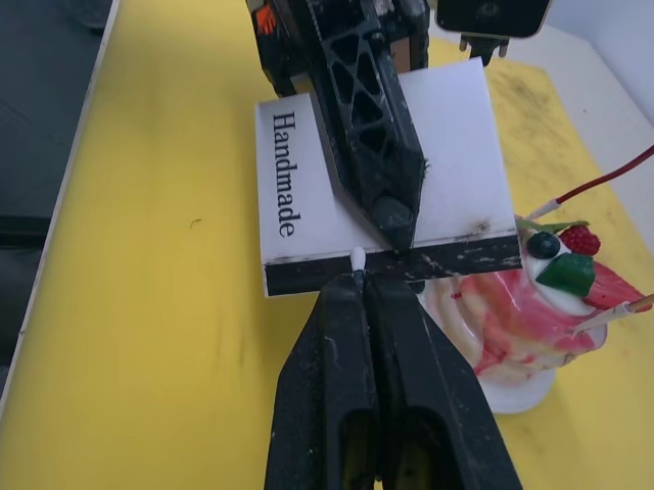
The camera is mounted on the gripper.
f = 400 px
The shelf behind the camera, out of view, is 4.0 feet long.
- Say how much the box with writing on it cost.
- The photo doesn't show what the box cost, so I can't tell.
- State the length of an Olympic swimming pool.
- 50 metres
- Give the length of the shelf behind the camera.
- 4.0 feet
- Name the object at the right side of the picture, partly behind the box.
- A dessert topped with berries
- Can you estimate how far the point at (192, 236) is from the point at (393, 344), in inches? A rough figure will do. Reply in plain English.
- Looks like 7 inches.
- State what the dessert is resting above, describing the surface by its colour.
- The dessert is on a yellow surface.
